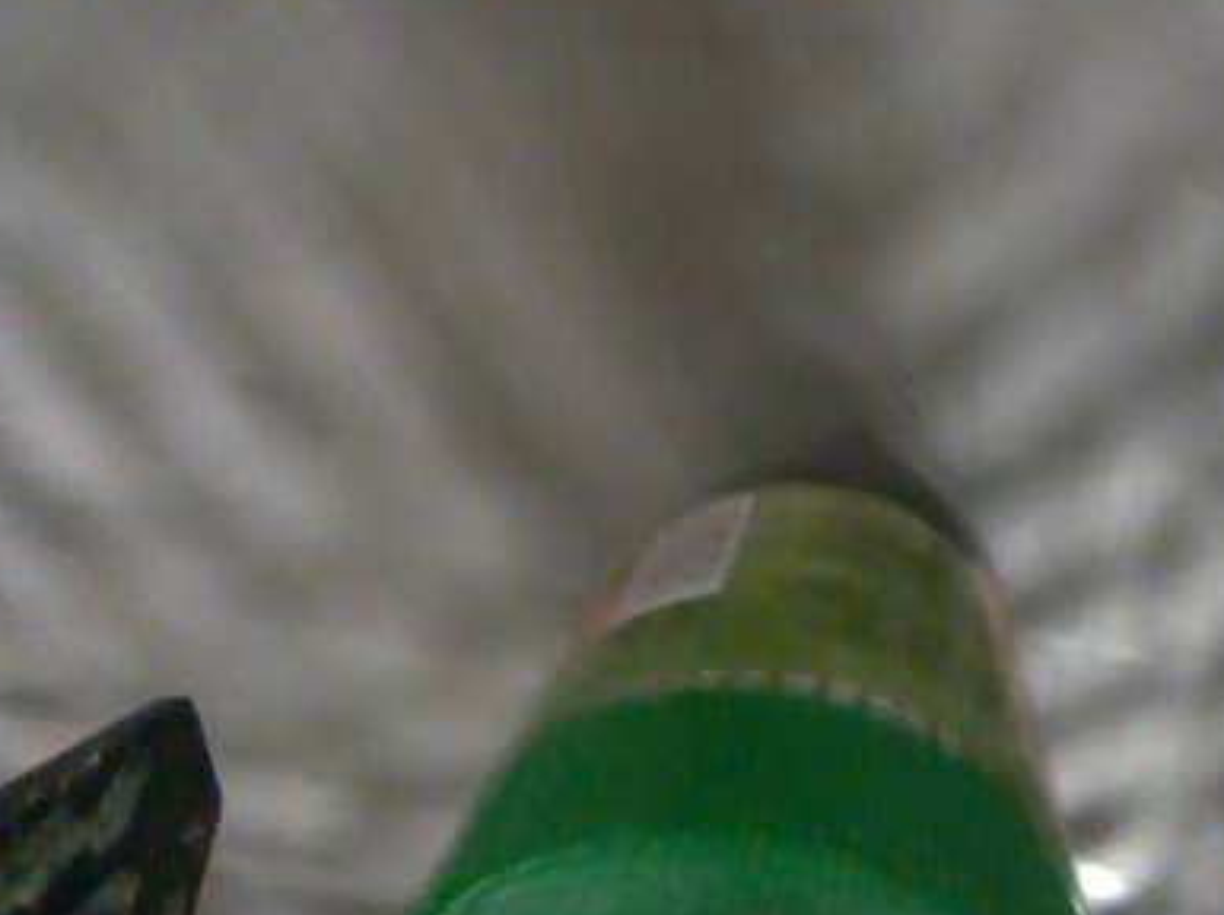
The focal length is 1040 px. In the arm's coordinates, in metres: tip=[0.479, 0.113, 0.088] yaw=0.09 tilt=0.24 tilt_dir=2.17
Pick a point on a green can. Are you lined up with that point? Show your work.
Green can: pixel (764, 789)
Where the gripper would land: (748, 753)
Offset right in the picture ≈ 0.003 m
Offset up in the picture ≈ 0.003 m
Picture right, in the arm's axes = (cos(yaw), sin(yaw)) = (cos(0.09), sin(0.09)) = (0.996, 0.090)
Picture up, in the arm's axes = (-sin(yaw), cos(yaw)) = (-0.090, 0.996)
Move = offset right × picture right + offset up × picture up = 0.003 × (0.996, 0.090) + 0.003 × (-0.090, 0.996) = (0.003, 0.003) m
Target = tip + move = (0.479, 0.113) + (0.003, 0.003) = (0.482, 0.116) m
Length of the move = √(0.003² + 0.003²) = 0.004 m
Lined up (within 0.02 m)? 0.004 < 0.02, so yes
